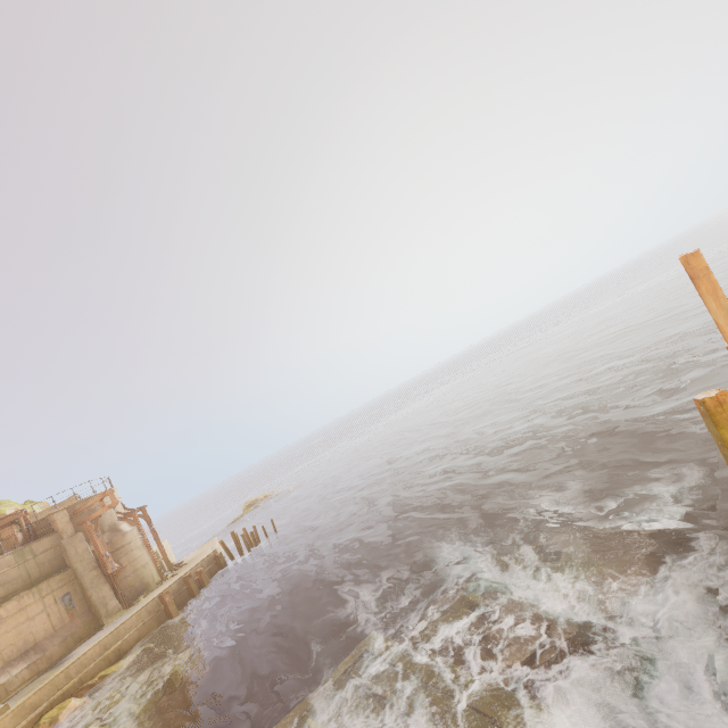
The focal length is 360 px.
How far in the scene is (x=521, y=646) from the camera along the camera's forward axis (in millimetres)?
7367

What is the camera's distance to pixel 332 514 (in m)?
28.2

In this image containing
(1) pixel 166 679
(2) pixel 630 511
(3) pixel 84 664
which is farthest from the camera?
(3) pixel 84 664

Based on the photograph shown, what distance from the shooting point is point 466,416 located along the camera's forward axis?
38062 millimetres

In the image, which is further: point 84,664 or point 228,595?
point 228,595

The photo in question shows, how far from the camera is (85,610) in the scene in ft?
65.8

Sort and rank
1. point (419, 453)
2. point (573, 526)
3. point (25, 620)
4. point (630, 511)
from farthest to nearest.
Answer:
point (419, 453)
point (25, 620)
point (573, 526)
point (630, 511)

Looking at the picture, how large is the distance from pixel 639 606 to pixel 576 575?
72.9 inches

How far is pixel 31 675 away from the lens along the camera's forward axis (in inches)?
667

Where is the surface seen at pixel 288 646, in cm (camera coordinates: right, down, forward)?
(-272, 1017, 1310)

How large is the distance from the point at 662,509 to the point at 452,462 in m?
15.3

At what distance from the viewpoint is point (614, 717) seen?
5.79 meters

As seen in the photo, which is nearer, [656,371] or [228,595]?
[656,371]

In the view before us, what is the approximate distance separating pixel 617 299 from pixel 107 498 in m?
90.5

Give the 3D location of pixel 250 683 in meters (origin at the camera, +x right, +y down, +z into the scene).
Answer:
(-3.82, 10.77, 12.28)

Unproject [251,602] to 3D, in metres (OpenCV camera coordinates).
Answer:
(-5.95, 12.65, 19.33)

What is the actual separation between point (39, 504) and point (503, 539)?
35229 mm

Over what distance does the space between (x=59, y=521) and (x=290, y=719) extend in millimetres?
20325

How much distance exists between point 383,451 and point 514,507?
102 ft

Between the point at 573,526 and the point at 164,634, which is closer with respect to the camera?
the point at 573,526

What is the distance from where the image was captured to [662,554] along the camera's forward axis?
8.00 metres

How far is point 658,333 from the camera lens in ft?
96.7

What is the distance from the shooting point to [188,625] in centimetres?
2112
